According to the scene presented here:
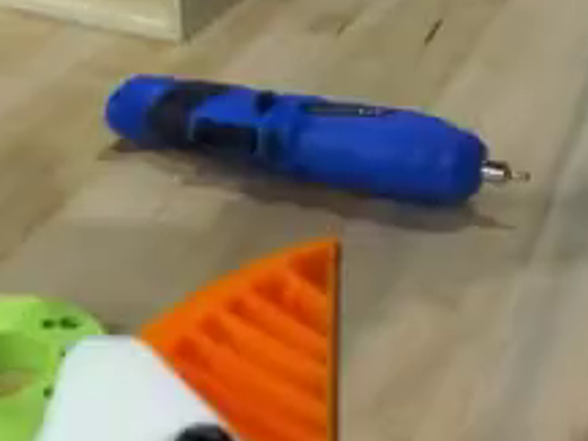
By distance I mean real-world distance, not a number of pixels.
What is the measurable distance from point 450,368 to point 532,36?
1.147 ft

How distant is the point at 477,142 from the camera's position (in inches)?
19.17

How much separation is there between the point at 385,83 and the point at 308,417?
0.49 metres

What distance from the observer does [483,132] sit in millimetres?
572

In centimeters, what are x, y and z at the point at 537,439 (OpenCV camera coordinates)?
(9.3, 8.3, 37.7)

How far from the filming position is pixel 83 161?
54.3 centimetres

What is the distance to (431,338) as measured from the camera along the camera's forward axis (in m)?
0.42

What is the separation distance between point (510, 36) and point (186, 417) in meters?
0.59

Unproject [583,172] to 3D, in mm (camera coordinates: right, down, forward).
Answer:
(158, -26, 536)

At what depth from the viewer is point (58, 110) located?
0.59 m

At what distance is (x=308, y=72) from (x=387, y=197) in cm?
16.2

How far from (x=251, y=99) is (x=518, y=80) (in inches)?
7.87

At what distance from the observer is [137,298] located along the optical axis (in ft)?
1.46

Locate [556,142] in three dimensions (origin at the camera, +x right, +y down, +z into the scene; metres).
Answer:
(0.151, -0.045, 0.564)

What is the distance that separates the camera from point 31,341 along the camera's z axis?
39.5 cm

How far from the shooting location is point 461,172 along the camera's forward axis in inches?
18.93

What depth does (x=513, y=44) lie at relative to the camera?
2.205 feet

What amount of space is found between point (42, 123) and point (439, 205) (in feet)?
0.78
